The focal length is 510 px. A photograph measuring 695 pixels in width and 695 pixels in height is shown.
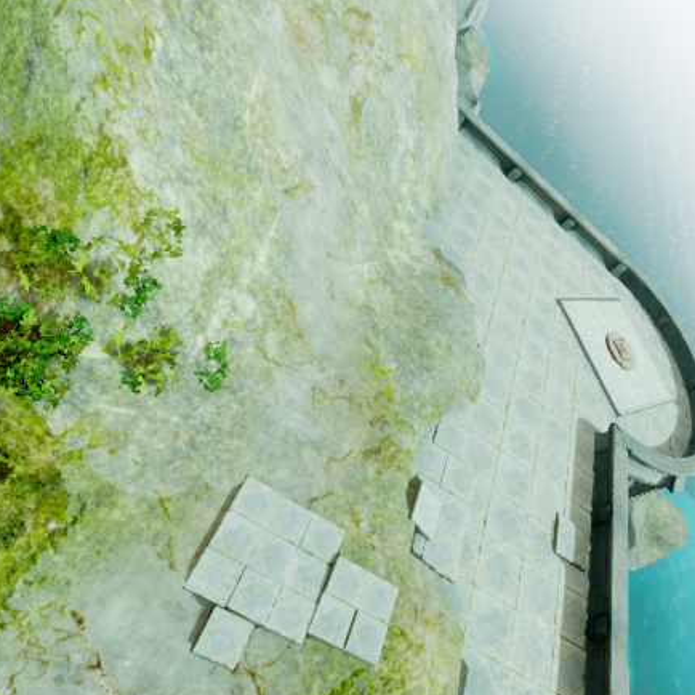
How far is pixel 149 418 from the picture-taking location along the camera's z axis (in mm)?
10090

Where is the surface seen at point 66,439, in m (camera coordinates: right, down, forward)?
(-4.64, 1.60, 8.99)

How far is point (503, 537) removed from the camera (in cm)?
1359

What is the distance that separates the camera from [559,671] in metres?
12.1

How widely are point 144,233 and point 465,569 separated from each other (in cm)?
1056

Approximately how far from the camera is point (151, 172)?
33.8 ft

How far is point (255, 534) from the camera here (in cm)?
976

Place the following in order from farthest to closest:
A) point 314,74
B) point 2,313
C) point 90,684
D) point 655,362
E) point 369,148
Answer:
point 655,362, point 369,148, point 314,74, point 2,313, point 90,684

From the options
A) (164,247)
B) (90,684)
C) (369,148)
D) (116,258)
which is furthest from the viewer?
(369,148)

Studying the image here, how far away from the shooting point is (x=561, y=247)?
80.8ft

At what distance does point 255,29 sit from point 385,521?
11.4 m

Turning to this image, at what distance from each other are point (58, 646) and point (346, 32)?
16.4m

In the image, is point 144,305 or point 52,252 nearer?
point 52,252

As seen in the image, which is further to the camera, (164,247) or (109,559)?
(164,247)

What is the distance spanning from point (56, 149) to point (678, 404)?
25.4 m

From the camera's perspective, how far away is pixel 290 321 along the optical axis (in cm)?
1274

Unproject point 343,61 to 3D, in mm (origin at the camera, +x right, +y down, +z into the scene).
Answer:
(7, -8240, 16176)

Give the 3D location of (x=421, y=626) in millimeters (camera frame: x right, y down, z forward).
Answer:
(1636, 6124, 10463)

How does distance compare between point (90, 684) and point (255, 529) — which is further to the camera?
point (255, 529)

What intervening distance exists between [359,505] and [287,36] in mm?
11736

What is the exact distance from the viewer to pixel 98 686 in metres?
7.67

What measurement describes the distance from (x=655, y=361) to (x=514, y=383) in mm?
11463

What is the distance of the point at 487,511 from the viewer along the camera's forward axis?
13.8 metres
